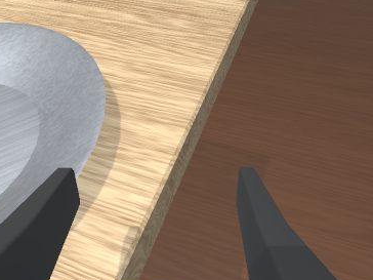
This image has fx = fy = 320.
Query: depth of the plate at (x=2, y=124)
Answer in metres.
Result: About 0.19 m
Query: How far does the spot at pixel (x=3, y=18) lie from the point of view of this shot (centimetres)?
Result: About 28 cm
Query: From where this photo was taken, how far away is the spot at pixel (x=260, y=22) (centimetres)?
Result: About 166 cm
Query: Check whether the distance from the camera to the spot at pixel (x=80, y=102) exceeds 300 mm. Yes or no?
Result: No
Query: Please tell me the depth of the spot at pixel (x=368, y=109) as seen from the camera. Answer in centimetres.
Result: About 123 cm
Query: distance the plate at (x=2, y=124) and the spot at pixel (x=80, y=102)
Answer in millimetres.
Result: About 52 mm
